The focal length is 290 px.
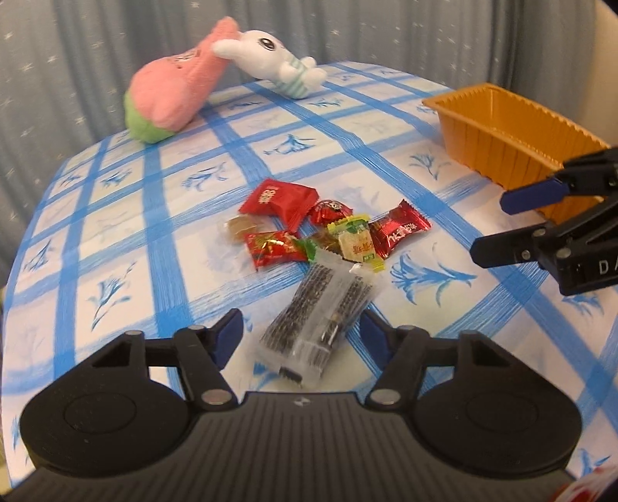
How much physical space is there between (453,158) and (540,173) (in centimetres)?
11.4

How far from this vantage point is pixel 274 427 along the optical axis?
2.00 inches

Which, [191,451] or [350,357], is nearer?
[191,451]

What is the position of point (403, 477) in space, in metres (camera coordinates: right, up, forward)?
(0.018, -0.041, 0.036)

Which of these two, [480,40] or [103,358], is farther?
[480,40]

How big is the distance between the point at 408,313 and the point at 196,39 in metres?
0.63

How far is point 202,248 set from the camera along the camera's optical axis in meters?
0.23

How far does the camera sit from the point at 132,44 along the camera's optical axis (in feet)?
1.49

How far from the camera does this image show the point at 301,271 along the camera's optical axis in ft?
0.67

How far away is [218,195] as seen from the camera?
0.907ft

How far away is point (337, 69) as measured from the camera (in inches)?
23.44

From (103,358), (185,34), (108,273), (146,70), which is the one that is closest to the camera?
(103,358)

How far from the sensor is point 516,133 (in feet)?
1.03

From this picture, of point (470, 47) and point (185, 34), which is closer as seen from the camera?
point (185, 34)

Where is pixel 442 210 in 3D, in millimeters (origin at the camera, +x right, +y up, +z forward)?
(126, 30, 234)

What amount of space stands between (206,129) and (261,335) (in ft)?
1.16

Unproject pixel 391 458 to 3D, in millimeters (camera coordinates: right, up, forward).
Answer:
(17, -40, 41)

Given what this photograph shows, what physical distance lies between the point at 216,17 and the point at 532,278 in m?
0.68

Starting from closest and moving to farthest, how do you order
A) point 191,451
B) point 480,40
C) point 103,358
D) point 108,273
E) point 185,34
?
point 191,451, point 103,358, point 108,273, point 185,34, point 480,40

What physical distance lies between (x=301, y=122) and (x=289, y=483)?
0.40m

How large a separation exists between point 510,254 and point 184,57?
0.49 meters

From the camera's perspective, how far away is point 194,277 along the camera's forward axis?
0.691 ft

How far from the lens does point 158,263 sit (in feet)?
0.74
